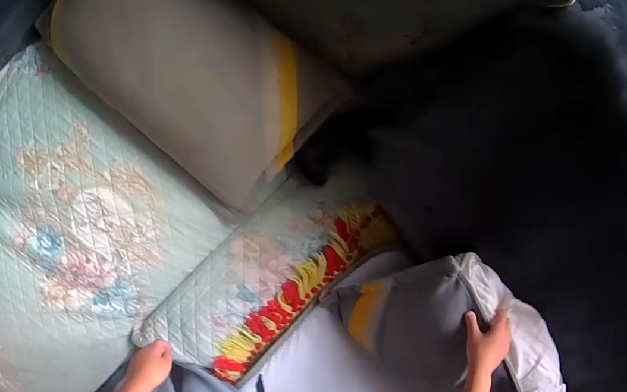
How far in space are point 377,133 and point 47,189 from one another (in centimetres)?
66.3

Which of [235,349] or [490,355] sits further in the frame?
[235,349]

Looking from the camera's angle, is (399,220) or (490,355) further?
(399,220)

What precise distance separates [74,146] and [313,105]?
1.589 feet

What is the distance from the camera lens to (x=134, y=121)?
615 millimetres

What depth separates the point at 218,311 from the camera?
71.1cm

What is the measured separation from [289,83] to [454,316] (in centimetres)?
47.5

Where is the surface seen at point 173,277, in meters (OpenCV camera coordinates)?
(-0.287, 0.172, 0.712)

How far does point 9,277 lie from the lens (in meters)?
0.59

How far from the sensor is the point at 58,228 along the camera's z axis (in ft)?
2.04

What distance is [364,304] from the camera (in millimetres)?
684

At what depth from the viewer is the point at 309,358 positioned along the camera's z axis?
2.365 feet

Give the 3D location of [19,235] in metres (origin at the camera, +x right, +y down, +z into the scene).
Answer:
(-0.617, 0.088, 0.591)

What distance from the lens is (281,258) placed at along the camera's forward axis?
74.6cm

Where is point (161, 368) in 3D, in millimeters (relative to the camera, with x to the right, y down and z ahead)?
(-230, 277, 499)

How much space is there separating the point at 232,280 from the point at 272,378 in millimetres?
228

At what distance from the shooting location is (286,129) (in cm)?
62.7

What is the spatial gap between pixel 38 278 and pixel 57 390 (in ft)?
0.97

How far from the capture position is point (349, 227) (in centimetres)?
76.5

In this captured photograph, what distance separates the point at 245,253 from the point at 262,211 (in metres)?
0.09
